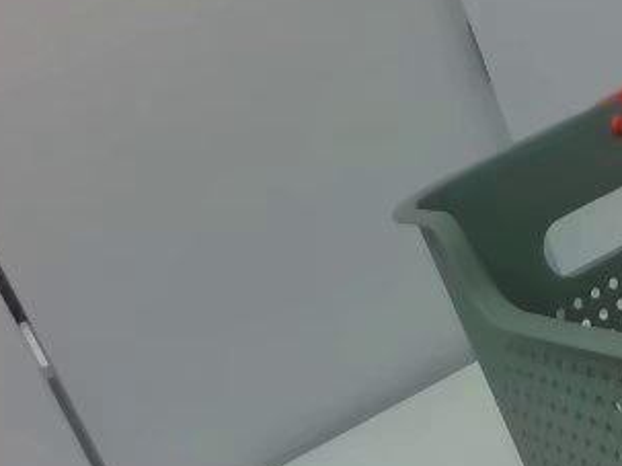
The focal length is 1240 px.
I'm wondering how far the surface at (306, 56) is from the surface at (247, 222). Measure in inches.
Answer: approx. 4.8 in
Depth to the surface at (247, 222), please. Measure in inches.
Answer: approx. 34.8 in
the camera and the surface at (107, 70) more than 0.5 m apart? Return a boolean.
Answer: true
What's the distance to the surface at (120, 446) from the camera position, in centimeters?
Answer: approx. 87.1 cm
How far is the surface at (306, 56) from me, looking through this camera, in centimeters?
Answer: approx. 88.5 cm
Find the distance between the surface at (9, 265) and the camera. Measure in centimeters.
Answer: approx. 84.0 cm
